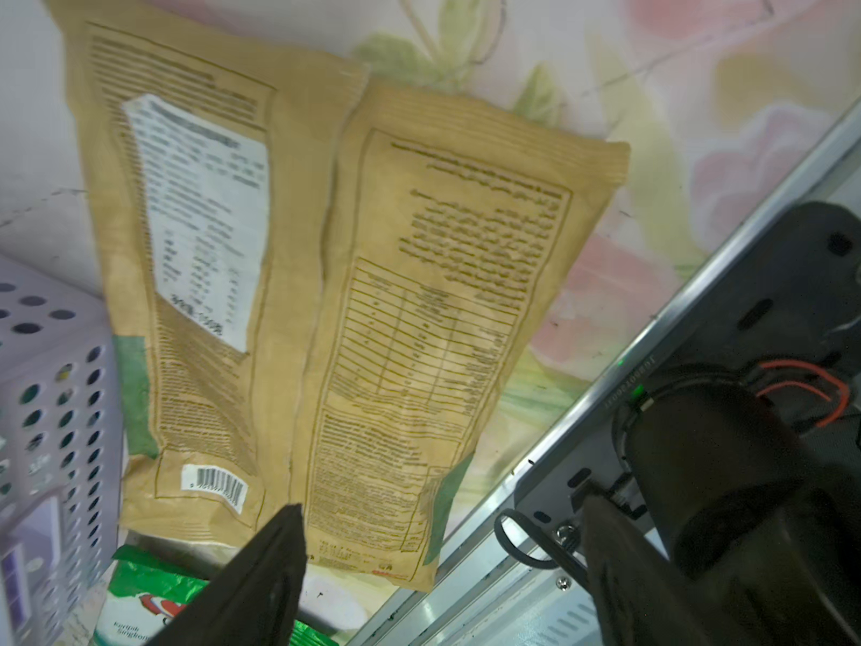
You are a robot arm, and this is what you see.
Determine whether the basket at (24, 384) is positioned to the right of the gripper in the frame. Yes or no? no
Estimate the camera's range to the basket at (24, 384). 0.155 m
